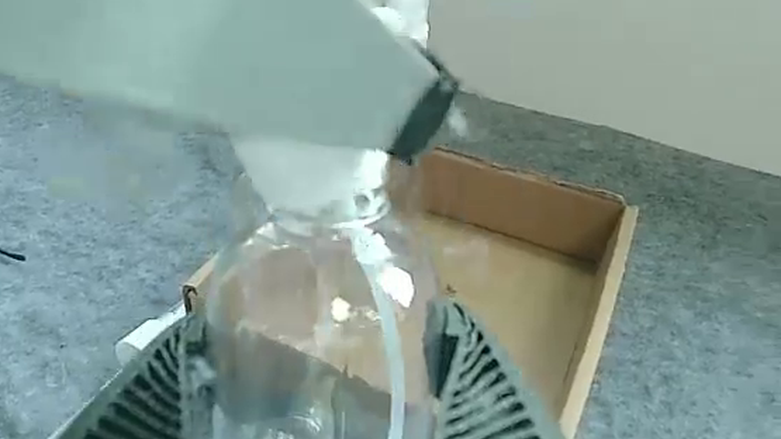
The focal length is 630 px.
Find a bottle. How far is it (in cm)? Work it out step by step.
Position in the image: (320, 294)
Endpoints: (208, 354), (426, 356)
Size in pixels = √((426 - 208)² + (356 - 354)²) = 218 px
Real size ≈ 3.8 cm
Depth = focal length · real size / size in pixels = 630 · 3.8 / 218 = 11.0 cm
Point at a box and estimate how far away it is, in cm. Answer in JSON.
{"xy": [529, 248], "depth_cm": 34.2}
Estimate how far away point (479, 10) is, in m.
0.464
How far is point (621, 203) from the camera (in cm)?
31.0
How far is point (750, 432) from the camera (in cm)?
25.5
